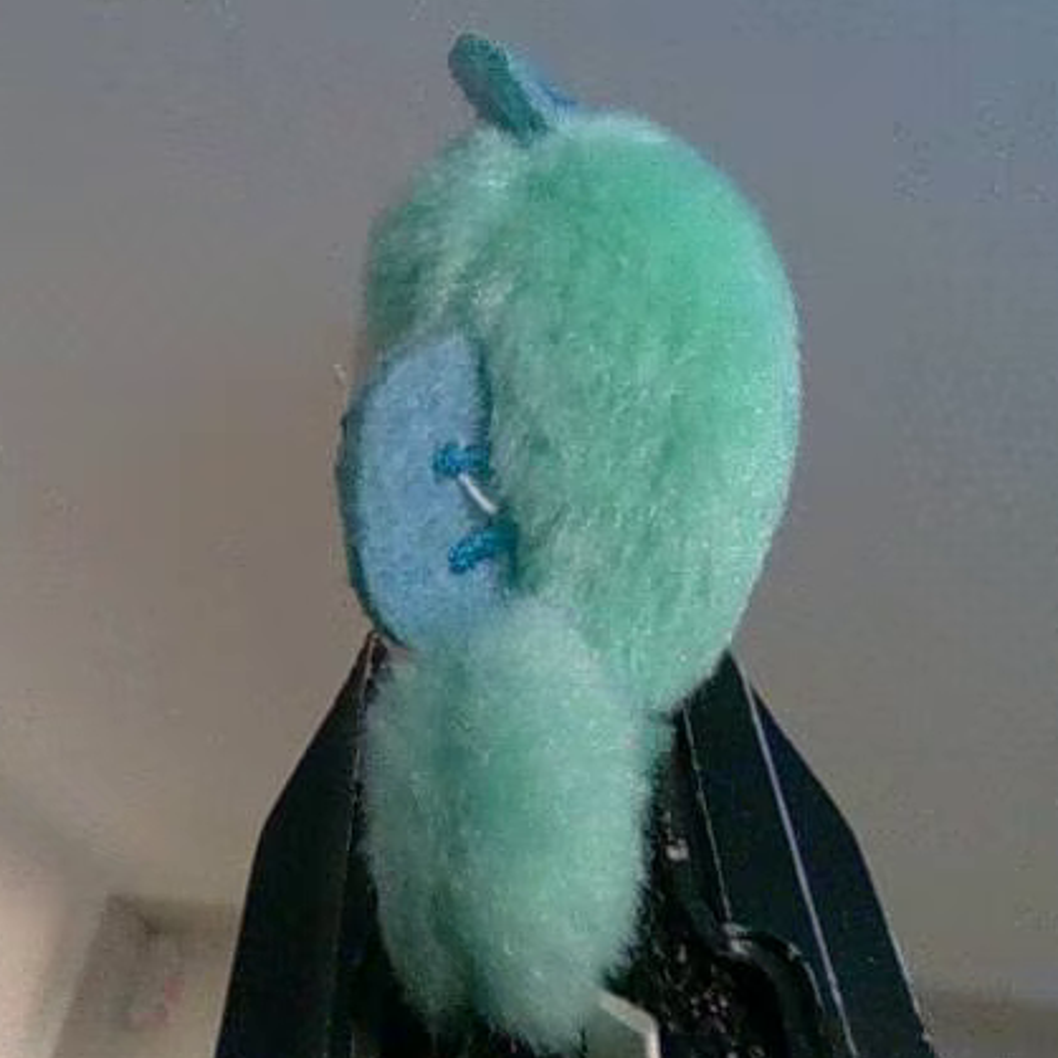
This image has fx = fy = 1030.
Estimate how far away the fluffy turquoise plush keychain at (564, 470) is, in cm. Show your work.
True span ~ 6.6 cm
Edge pixels: (481, 1017), (618, 116)
Span in the image = sqrt((618 - 481)**2 + (1017 - 116)**2) = 911 px
Distance from the camera = focal length * true span / span in the image = 1030 * 6.6 / 911 = 7.5 cm
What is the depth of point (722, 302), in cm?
7.4
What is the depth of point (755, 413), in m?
0.073
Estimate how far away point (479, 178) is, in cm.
8.0
